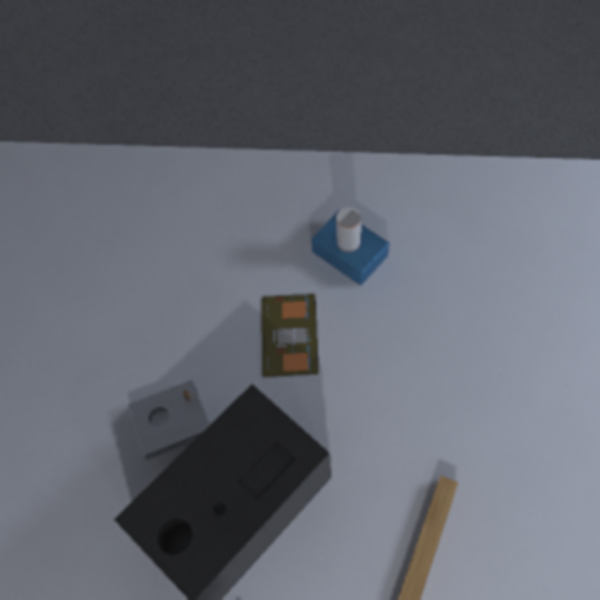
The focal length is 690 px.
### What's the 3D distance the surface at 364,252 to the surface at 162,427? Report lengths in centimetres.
24.9

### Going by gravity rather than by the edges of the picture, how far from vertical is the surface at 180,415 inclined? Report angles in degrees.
90

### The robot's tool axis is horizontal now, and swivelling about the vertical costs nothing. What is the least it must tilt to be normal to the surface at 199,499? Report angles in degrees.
90

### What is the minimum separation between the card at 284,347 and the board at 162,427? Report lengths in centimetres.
5.9

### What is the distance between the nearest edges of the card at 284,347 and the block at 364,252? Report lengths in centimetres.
3.6

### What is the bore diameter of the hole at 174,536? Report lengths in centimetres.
2.5

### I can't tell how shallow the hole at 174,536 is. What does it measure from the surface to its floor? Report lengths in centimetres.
2.8

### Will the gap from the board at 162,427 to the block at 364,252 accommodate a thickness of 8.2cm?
yes

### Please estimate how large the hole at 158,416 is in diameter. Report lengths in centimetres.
1.8

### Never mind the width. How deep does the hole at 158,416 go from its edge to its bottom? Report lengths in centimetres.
1.0

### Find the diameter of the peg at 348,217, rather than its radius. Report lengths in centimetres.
2.3

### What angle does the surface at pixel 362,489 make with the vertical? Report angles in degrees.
90

